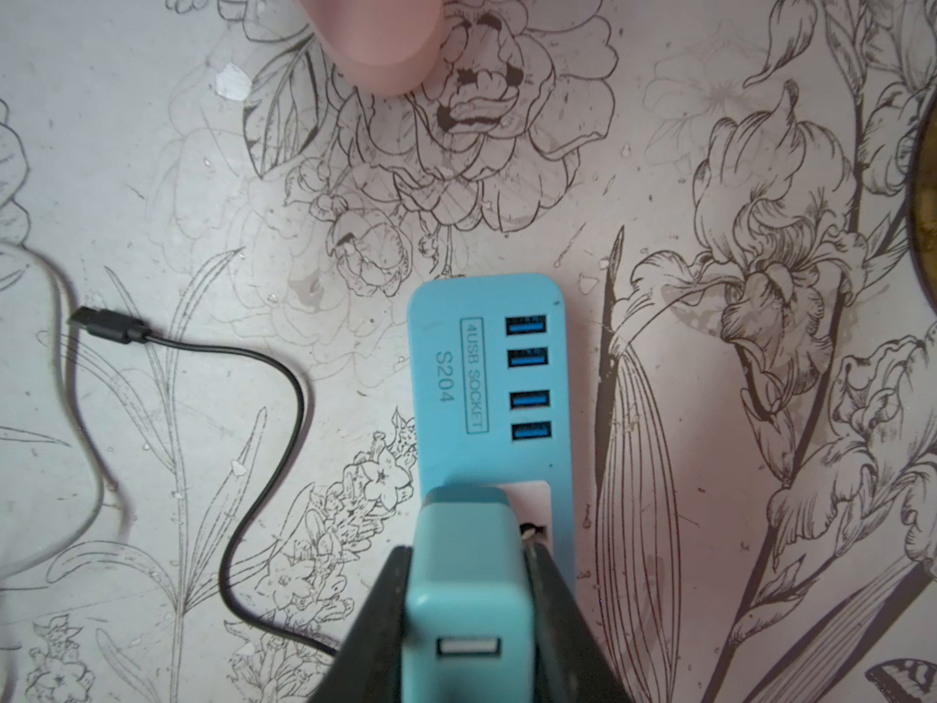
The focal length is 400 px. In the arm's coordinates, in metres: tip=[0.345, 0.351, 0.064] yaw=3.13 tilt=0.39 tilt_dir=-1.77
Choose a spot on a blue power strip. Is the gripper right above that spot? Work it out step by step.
Blue power strip: at (486, 328)
Where the gripper would land: (469, 570)
Offset right in the image ~ 0.006 m
Offset up in the image ~ 0.053 m
Image right, in the arm's axes = (cos(yaw), sin(yaw)) = (cos(3.13), sin(3.13)) = (-1.000, 0.012)
Image up, in the arm's axes = (-sin(yaw), cos(yaw)) = (-0.012, -1.000)
Move = offset right * image right + offset up * image up = 0.006 * (-1.000, 0.012) + 0.053 * (-0.012, -1.000) = (-0.007, -0.053) m
Target = tip + move = (0.345, 0.351) + (-0.007, -0.053) = (0.338, 0.298) m
Length of the move = sqrt((-0.007)**2 + (-0.053)**2) = 0.053 m
Lined up (within 0.02 m)? 0.053 >= 0.02, so no
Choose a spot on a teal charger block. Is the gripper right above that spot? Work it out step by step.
Teal charger block: at (467, 611)
Where the gripper would land: (469, 570)
Offset right in the image ~ -0.002 m
Offset up in the image ~ 0.007 m (as if seen from straight overhead; perspective puts the point's pixel below the landing spot)
Image right, in the arm's axes = (cos(yaw), sin(yaw)) = (cos(3.13), sin(3.13)) = (-1.000, 0.012)
Image up, in the arm's axes = (-sin(yaw), cos(yaw)) = (-0.012, -1.000)
Move = offset right * image right + offset up * image up = -0.002 * (-1.000, 0.012) + 0.007 * (-0.012, -1.000) = (0.002, -0.007) m
Target = tip + move = (0.345, 0.351) + (0.002, -0.007) = (0.347, 0.344) m
Length of the move = sqrt(0.002**2 + (-0.007)**2) = 0.007 m
Lined up (within 0.02 m)? 0.007 < 0.02, so yes
